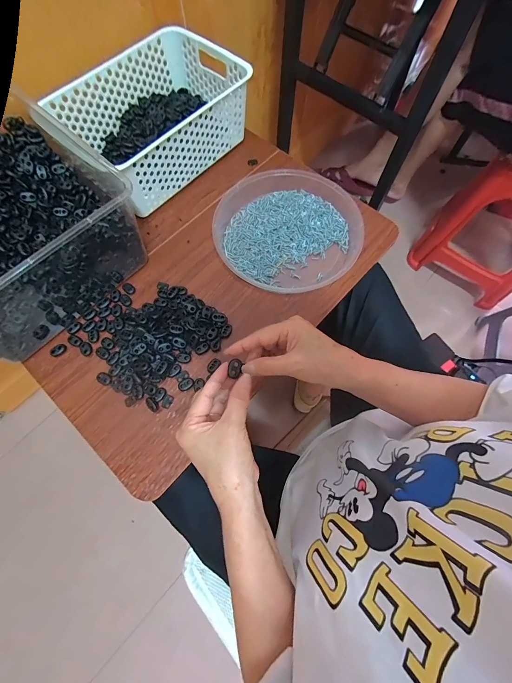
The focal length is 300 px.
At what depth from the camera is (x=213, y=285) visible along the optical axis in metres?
0.489

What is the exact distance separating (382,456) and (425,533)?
0.366 ft

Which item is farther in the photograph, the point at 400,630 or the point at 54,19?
the point at 54,19

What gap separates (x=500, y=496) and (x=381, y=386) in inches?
5.45

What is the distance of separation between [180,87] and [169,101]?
0.146ft

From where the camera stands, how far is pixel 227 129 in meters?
0.537

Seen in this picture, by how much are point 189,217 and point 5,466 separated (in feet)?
3.135

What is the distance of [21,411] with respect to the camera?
940 mm

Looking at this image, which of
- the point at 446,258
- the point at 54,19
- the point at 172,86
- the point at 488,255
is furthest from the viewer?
the point at 488,255

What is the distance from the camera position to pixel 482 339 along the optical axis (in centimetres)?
103.8

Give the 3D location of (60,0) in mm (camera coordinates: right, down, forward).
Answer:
(-308, -536, 473)

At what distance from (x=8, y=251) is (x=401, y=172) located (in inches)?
48.08

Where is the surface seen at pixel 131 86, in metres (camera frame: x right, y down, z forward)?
(-0.226, -0.463, 0.545)

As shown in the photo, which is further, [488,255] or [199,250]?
[488,255]

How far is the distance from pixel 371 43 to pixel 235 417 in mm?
834

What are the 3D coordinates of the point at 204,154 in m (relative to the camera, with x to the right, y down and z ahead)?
(-0.091, -0.331, 0.531)

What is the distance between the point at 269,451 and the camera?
519 millimetres

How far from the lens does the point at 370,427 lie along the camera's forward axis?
1.231ft

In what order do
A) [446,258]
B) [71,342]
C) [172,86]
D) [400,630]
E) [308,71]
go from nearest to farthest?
1. [400,630]
2. [71,342]
3. [172,86]
4. [308,71]
5. [446,258]

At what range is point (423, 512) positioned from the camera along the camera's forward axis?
0.673 ft

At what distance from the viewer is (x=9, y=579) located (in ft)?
2.871

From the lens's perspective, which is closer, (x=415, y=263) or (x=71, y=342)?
(x=71, y=342)

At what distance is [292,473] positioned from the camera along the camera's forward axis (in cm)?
44.1
